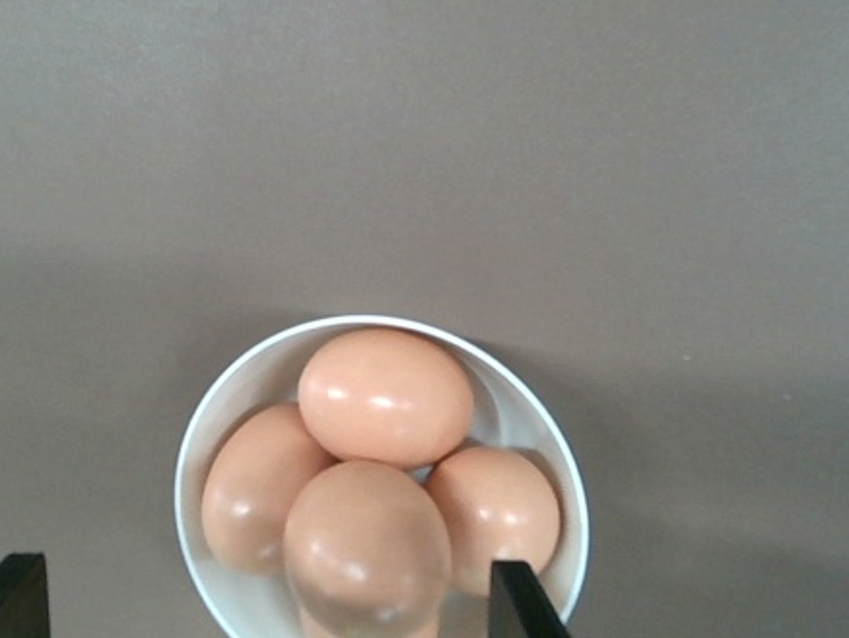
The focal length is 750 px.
Question: How far left or right of the fingertips is the topmost egg at (383, 393)? I need it in meters.
Answer: 0.027 m to the right

Question: does the gripper need to shift right to line up with the orange-brown egg at (496, 500)
Answer: yes

Question: Distance the end effector must still advance to come level with the bowl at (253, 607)? I need it in meters.
Answer: about 0.064 m

